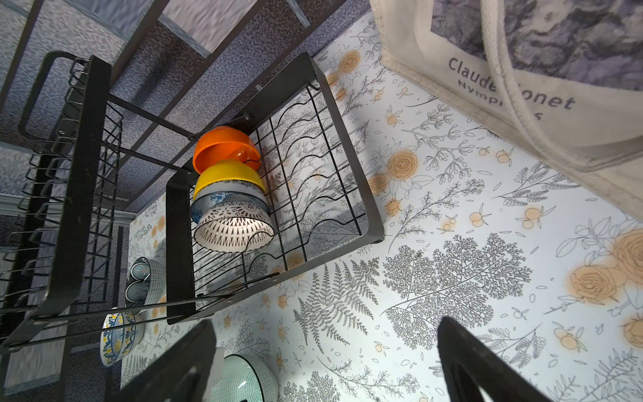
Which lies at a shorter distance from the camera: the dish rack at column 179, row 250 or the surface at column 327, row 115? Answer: the surface at column 327, row 115
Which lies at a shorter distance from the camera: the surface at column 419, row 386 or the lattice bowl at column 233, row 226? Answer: the surface at column 419, row 386
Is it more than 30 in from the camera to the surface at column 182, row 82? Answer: no
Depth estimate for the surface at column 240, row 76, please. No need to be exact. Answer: roughly 0.46 m
